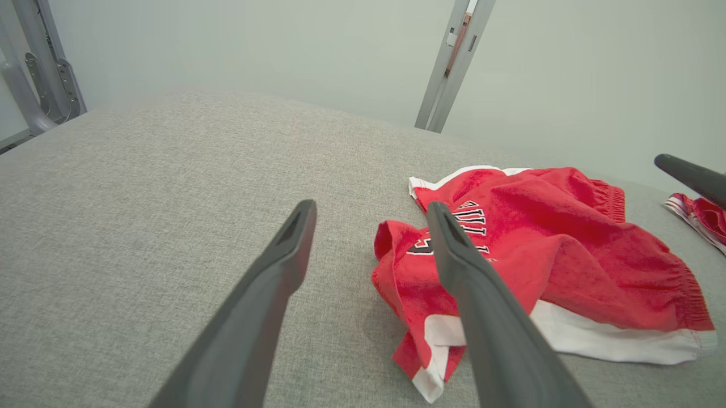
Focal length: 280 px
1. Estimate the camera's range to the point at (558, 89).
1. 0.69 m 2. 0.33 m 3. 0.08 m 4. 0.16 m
1. 0.69 m
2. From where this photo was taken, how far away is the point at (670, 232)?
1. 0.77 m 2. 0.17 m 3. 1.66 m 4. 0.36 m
4. 0.36 m
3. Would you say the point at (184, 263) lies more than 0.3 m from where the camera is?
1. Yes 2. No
2. No
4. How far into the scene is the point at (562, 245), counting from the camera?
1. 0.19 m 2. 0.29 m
1. 0.19 m
